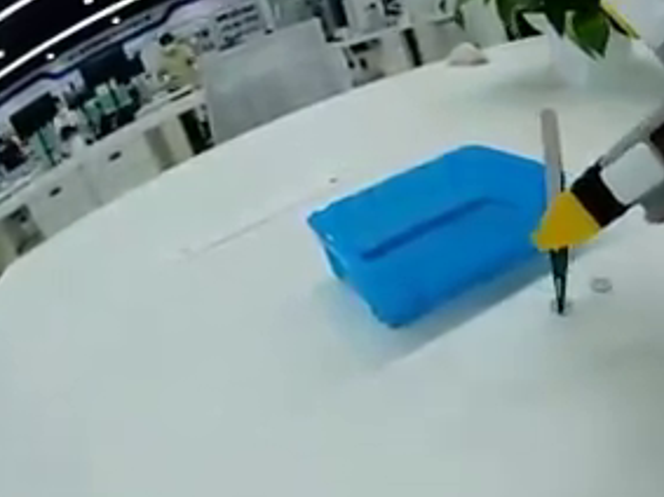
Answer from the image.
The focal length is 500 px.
point <45, 43> to the container at <432, 228> straight line (centimeters) = 548
Distance (point <226, 413>, point <651, 266>) (centimeters) = 31
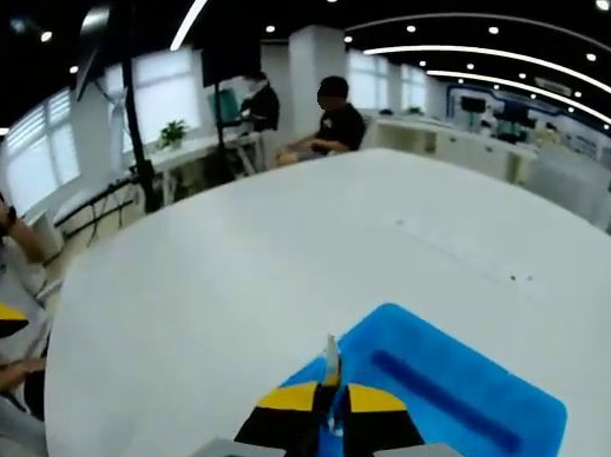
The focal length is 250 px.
the container at <457, 403> to point <319, 58> straight line (centimeters) = 390
Distance (point <190, 369>, point <464, 276>) (centimeters) = 33
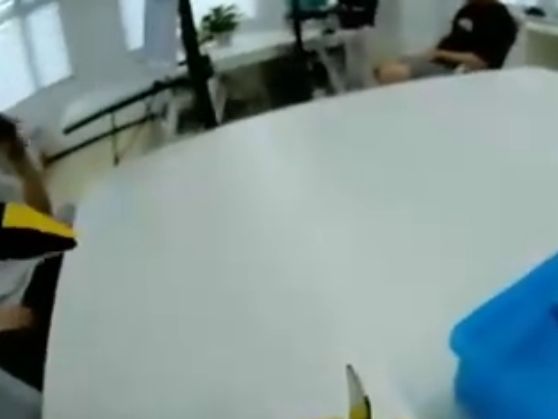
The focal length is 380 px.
point <286, 40> to point <173, 197> straight line (centimeters) = 182
Distance (point <535, 107>, point <400, 261>) (centimeters) = 51
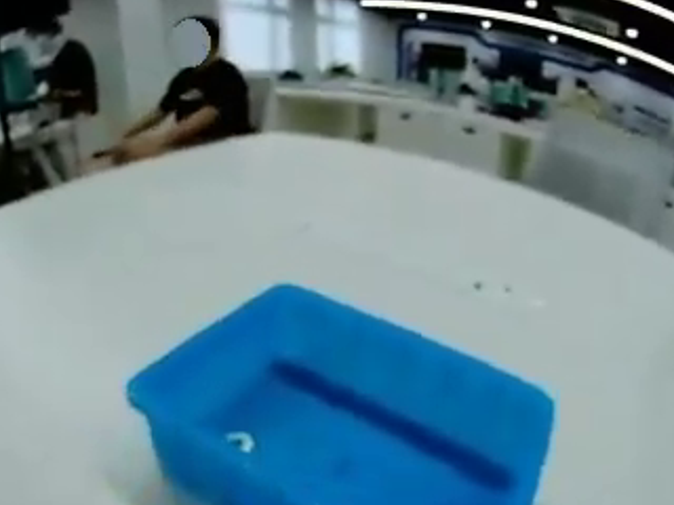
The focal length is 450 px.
point <89, 394> to point <205, 451> straight line (centimeters) = 13
Distance (point <152, 354>, point <272, 43>) (centimeters) = 523
